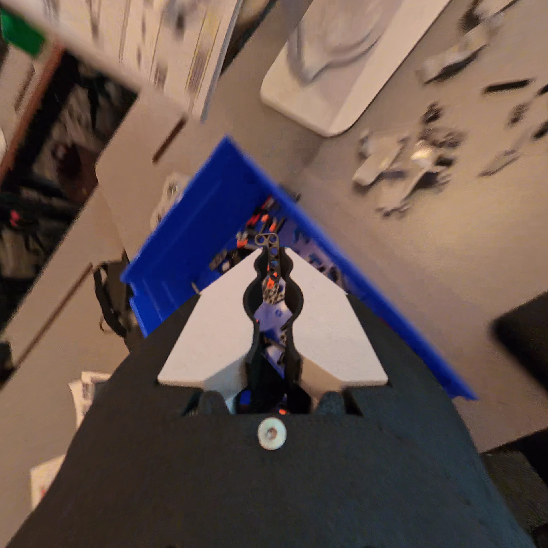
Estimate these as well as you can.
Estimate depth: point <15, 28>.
1051 millimeters
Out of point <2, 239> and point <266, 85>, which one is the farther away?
point <2, 239>
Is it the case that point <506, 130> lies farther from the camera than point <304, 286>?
yes
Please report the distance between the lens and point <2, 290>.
1729 millimeters
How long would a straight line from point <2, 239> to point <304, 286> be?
3444 millimeters
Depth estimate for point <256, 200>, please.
305 millimeters
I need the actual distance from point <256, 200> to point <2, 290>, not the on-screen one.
2479 millimeters
